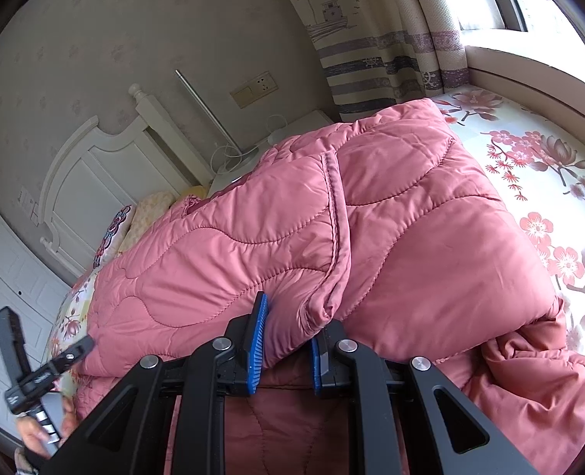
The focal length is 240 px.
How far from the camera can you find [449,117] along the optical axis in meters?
0.201

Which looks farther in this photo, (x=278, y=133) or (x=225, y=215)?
(x=278, y=133)

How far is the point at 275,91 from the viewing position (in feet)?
2.692

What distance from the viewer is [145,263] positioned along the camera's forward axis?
0.600 ft

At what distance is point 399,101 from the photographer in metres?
0.437

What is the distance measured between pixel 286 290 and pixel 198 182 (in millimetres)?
1038

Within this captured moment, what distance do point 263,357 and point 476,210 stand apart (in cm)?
12.1

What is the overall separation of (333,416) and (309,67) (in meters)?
1.015

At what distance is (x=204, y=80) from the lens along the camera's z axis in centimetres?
74.9

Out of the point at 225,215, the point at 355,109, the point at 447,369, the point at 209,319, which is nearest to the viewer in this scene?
the point at 447,369

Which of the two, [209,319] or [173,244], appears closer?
[209,319]

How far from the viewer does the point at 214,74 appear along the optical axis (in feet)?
2.428

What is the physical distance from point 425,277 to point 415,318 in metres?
0.019

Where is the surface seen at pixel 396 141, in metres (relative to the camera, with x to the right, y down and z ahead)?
(0.067, -0.062, 0.134)

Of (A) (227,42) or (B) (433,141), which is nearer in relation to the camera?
(B) (433,141)

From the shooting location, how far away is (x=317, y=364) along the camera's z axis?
0.233ft

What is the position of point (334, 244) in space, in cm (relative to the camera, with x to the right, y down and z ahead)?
(2.1, 0.3, 11.6)

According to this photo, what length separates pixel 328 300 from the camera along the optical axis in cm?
9.6

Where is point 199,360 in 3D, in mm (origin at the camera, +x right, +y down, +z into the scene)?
(-31, 40, 66)

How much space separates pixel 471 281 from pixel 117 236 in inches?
42.73

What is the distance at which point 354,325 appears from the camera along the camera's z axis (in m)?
0.096

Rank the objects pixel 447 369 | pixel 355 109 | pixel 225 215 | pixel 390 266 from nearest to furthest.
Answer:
1. pixel 447 369
2. pixel 390 266
3. pixel 225 215
4. pixel 355 109
